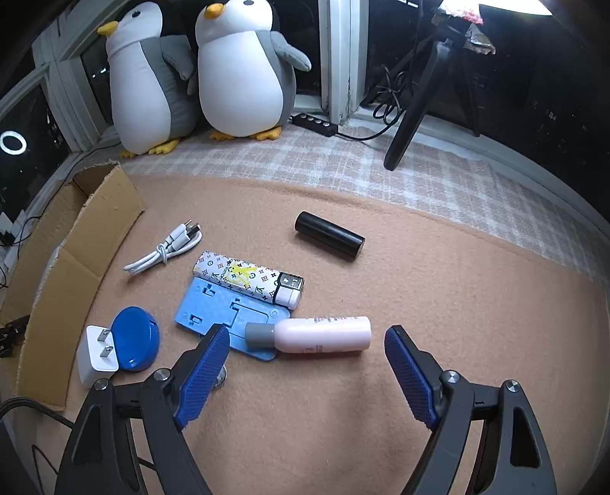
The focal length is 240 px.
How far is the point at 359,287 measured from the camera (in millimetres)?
159

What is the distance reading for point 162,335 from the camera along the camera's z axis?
14.4 cm

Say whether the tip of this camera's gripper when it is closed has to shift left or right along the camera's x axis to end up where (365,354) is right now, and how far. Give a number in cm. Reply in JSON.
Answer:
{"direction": "right", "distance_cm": 3.5}

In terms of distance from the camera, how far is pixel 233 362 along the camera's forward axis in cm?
13.6

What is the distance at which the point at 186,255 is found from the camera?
0.179 meters

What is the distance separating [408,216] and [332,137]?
0.496 ft

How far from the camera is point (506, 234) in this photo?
0.179m

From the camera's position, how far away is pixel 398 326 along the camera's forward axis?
109 mm

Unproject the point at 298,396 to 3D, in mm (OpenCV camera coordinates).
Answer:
(-4, 78, 124)

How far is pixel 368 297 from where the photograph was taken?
0.154 m

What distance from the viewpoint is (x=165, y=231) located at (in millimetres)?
196

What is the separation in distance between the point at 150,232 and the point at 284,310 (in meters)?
0.162

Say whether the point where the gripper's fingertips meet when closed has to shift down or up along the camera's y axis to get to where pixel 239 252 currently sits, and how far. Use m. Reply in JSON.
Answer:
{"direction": "up", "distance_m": 0.046}

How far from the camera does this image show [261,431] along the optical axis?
11.3 centimetres

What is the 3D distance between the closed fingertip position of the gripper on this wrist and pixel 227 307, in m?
0.057

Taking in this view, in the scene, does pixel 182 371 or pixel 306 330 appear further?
pixel 306 330

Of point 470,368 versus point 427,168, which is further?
point 427,168

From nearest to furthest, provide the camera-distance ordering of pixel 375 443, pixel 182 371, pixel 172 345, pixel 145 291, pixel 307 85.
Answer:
pixel 182 371, pixel 375 443, pixel 172 345, pixel 145 291, pixel 307 85

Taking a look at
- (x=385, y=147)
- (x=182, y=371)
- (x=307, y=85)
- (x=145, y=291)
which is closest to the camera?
(x=182, y=371)

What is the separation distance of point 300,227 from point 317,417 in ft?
0.431

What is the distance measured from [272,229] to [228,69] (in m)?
0.196

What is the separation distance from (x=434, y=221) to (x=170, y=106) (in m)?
0.364

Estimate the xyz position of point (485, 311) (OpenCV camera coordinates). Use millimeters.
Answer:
(138, 36, 141)

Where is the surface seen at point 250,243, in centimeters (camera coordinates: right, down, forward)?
(-4.4, -1.6, 18.2)

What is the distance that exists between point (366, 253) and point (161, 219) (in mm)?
200

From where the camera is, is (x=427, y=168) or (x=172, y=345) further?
(x=427, y=168)

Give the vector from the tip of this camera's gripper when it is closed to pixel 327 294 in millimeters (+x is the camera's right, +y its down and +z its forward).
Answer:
(13, -16, 28)
